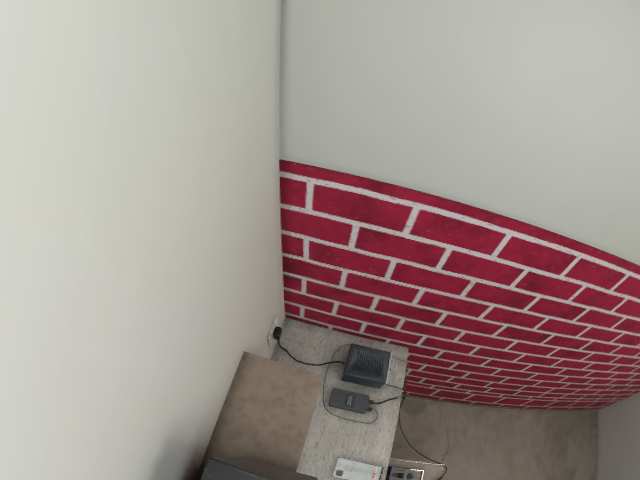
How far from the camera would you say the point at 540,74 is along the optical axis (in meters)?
0.343

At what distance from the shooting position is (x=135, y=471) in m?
0.264

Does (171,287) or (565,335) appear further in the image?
(565,335)

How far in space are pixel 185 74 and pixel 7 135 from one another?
0.600 feet

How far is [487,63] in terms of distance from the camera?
0.366 m

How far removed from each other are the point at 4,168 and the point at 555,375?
1799 mm

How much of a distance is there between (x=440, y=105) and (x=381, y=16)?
174 mm

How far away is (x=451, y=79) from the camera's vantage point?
40.6cm

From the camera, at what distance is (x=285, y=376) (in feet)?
2.162

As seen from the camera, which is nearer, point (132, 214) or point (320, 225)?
point (132, 214)

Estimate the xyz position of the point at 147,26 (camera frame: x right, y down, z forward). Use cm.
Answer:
(-13.4, -16.6, 17.0)

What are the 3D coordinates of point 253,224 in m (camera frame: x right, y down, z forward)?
(-0.124, -0.029, 0.563)

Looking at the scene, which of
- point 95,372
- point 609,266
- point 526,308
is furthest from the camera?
point 526,308

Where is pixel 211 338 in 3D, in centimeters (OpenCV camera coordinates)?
(-18.2, 16.5, 47.4)

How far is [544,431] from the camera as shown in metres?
1.459

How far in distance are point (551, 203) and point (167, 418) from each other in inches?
30.99

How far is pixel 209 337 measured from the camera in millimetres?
465

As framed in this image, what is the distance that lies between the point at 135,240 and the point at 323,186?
1.473 feet

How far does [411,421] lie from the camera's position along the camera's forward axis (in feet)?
5.176

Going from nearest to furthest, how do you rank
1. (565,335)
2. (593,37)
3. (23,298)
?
(23,298), (593,37), (565,335)

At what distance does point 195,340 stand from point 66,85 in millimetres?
378

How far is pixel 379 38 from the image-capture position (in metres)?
0.390

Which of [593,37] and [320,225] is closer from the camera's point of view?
[593,37]
